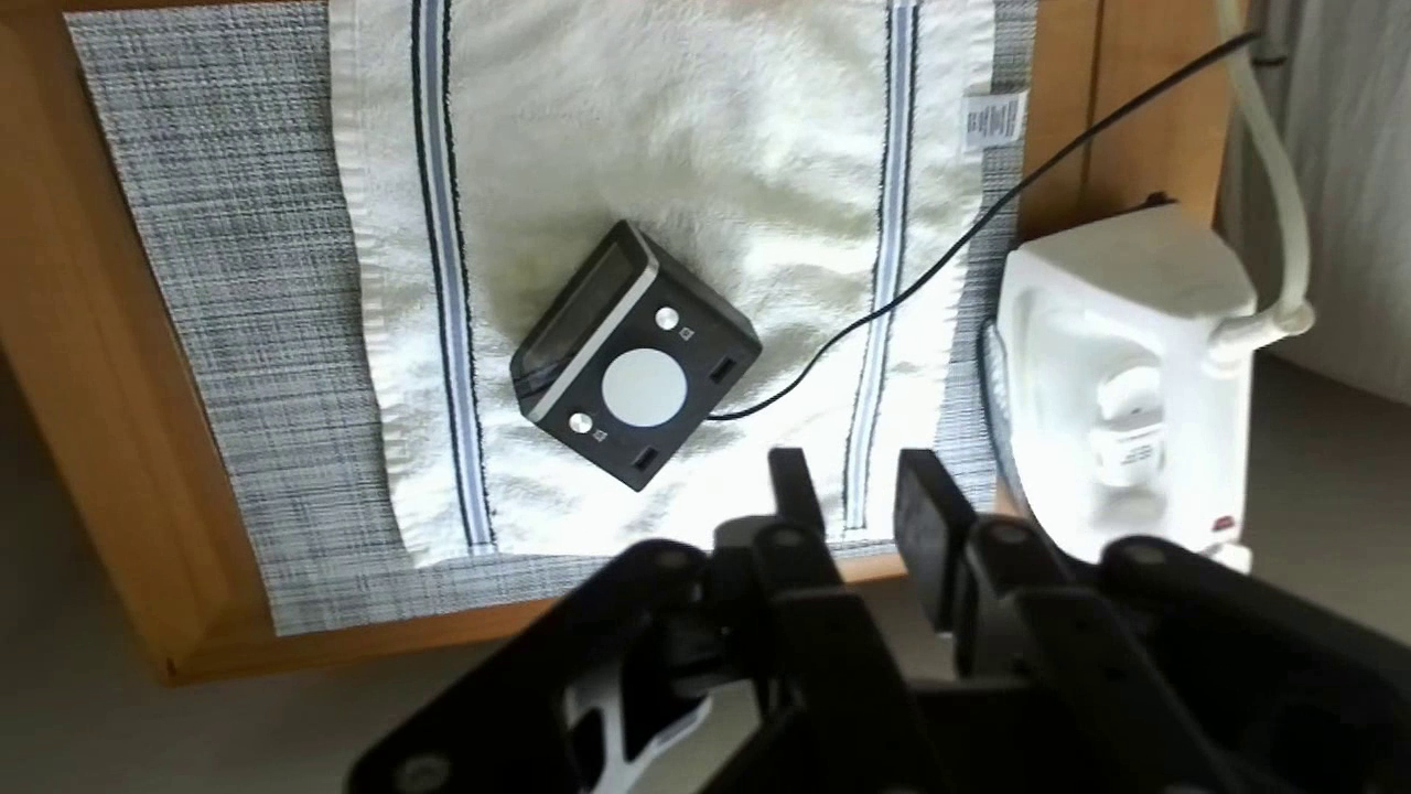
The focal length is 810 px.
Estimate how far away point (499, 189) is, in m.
0.40
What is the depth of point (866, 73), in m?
0.40
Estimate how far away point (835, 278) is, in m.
0.44
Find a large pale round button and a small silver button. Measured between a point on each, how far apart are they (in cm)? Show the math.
Large pale round button: pixel (645, 388), depth ~ 38.7 cm
Small silver button: pixel (668, 318), depth ~ 37.3 cm
Gap in the image plane ~ 3.4 cm
Depth gap = 38.7 - 37.3 = 1.4 cm
Straight-line distance = sqrt(gap in the image plane**2 + depth gap**2) = sqrt(3.4**2 + 1.4**2) = 3.7 cm
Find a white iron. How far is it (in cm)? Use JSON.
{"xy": [1126, 385], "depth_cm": 42.1}
